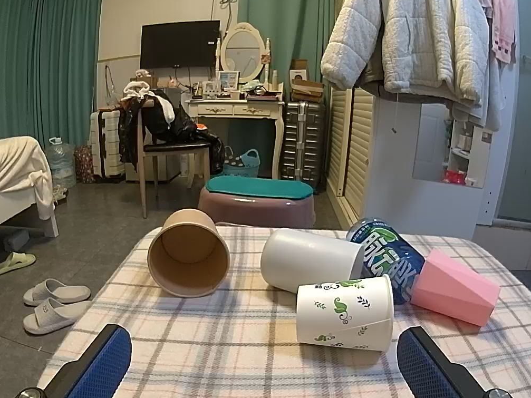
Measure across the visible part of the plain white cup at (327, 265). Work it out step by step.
True size ≈ 11.5 cm
Opposite edges: (261, 257), (365, 270)
Size in pixels = √((365 - 261)² + (270 - 257)²) = 105 px
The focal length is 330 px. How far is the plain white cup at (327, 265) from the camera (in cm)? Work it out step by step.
Distance = focal length × true size / size in pixels = 330 × 11.5 / 105 = 36.1 cm
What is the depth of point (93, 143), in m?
2.526
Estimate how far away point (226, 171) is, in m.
1.969
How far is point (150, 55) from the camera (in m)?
2.466
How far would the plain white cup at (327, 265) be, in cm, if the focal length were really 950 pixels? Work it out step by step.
Distance = focal length × true size / size in pixels = 950 × 11.5 / 105 = 104.0 cm
